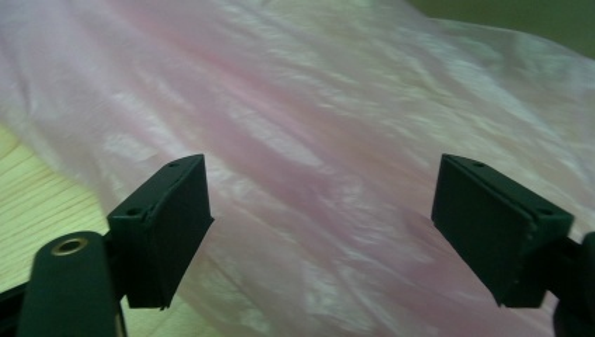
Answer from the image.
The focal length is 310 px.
Question: Can you estimate how far the point at 48,295 is from the point at 138,229 (mm)? Roughly is fine. Tell me briefly.
Answer: About 17 millimetres.

Question: How far into the scene is the point at 48,295, counting from the camera (mm)? Roughly is fine. Answer in a sentence.
Answer: It's roughly 47 millimetres from the lens.

Question: Is the camera closer to the point at 539,268 than to the point at 87,277?
Answer: No.

